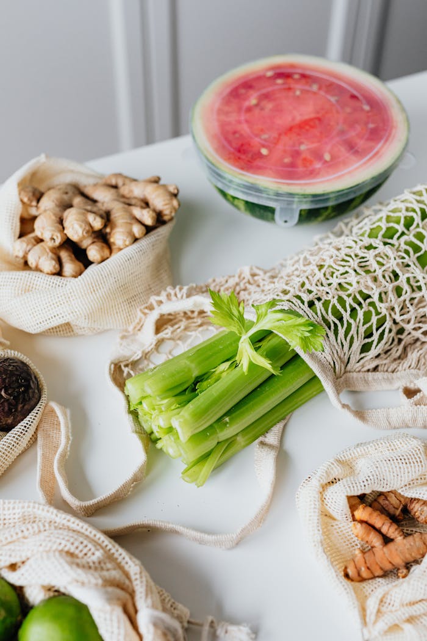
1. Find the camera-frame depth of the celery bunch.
88.2 cm.
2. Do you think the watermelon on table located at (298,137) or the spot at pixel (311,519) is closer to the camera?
The spot at pixel (311,519).
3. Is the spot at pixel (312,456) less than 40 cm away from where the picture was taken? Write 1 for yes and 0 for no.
0
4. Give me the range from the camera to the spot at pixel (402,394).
93.4 cm.
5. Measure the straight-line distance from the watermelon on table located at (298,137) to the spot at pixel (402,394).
26.9 cm.
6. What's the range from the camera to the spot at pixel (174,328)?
97.3 cm.
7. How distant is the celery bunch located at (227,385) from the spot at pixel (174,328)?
11.3 cm.
